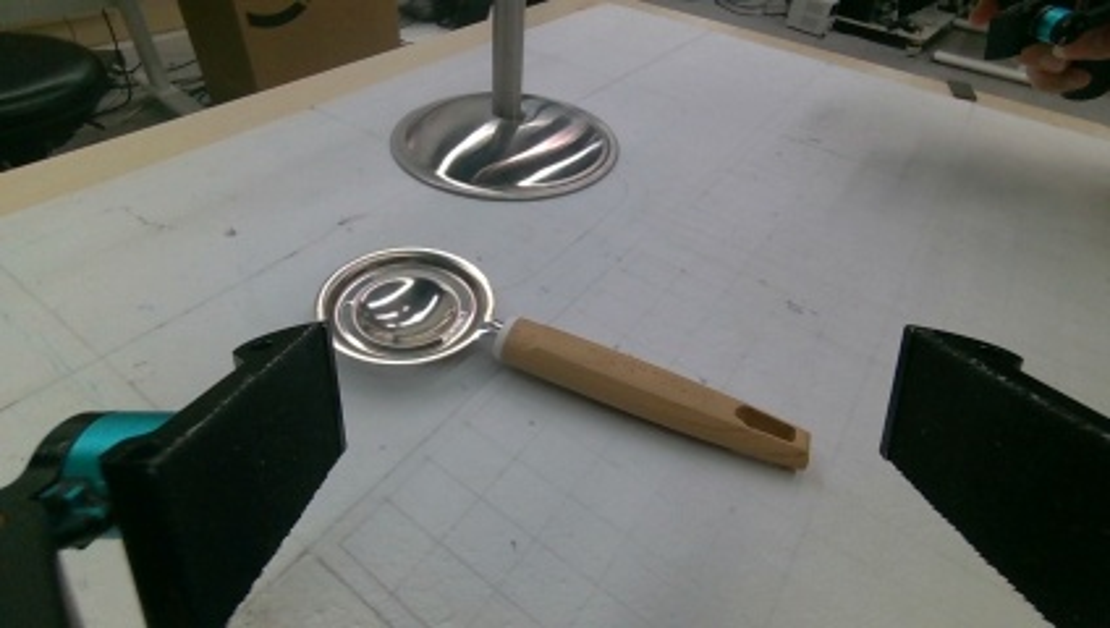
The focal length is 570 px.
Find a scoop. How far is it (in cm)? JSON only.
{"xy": [407, 302], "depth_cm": 24.4}
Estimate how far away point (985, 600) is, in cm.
17.7
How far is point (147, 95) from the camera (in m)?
1.657
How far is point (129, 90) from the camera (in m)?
1.666
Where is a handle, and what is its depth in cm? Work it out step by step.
Pixel: (556, 357)
Edge pixels: (499, 332), (807, 455)
Apparent size = √((807 − 499)² + (455 − 332)²) = 332 px
Real size ≈ 12.2 cm
Distance from the camera = focal length × real size / apparent size = 570 × 12.2 / 332 = 20.9 cm
